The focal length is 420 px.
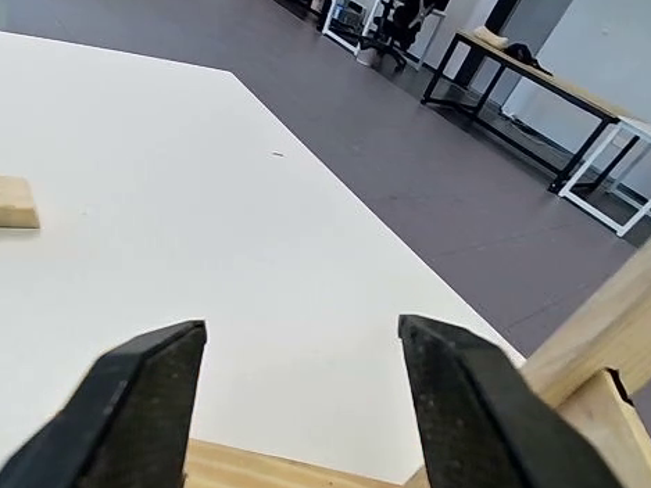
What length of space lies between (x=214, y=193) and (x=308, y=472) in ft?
0.89

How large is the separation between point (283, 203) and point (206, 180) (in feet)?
0.26

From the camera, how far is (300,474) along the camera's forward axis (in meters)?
0.21

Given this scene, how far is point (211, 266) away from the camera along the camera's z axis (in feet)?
1.05

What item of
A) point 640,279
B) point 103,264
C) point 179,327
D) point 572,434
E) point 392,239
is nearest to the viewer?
point 572,434

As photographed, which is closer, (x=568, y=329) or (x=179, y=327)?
(x=179, y=327)

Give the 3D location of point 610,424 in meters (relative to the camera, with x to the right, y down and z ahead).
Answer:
(0.091, 0.058, 0.132)

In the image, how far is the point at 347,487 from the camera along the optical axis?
21.0 cm

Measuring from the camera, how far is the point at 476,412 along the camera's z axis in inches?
2.45

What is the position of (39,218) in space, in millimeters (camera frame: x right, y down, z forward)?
(-204, -18, 299)

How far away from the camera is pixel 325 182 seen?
490mm

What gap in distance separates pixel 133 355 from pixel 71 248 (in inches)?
10.16

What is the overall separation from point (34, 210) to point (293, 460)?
24.4 cm

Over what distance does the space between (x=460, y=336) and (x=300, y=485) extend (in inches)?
6.58

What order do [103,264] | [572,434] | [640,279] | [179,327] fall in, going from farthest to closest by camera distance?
1. [103,264]
2. [640,279]
3. [179,327]
4. [572,434]

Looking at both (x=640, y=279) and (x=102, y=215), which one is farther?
(x=102, y=215)

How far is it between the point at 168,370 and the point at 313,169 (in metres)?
0.44

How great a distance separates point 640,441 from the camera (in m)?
0.12

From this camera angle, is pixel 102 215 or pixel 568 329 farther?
pixel 102 215

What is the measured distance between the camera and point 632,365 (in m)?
0.14

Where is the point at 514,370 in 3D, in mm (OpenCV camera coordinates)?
(31, 21, 69)

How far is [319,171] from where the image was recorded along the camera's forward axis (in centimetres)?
50.7

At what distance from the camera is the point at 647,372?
0.14 metres
